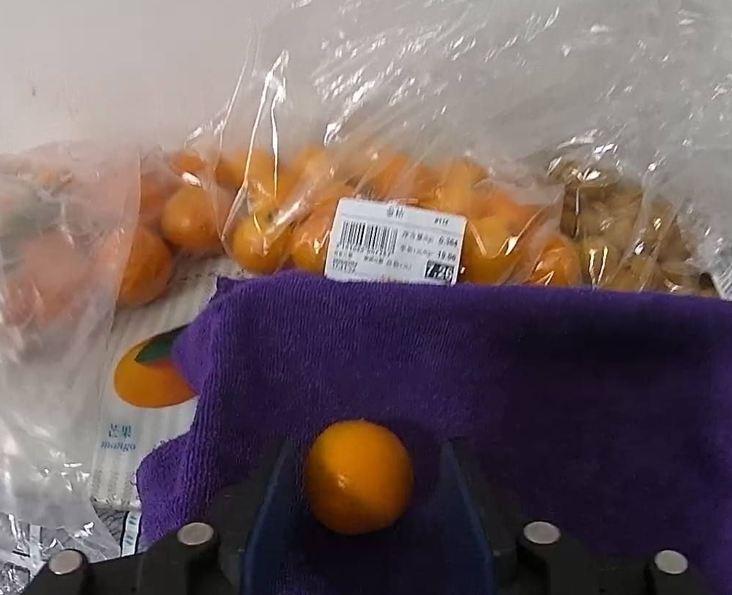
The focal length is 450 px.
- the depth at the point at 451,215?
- 7.3 inches.
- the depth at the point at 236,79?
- 8.9 inches.
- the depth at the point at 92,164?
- 7.7 inches.
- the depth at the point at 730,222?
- 7.1 inches.
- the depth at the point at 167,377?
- 6.8 inches.
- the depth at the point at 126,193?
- 7.1 inches.
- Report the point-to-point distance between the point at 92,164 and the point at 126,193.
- 1.7 inches.
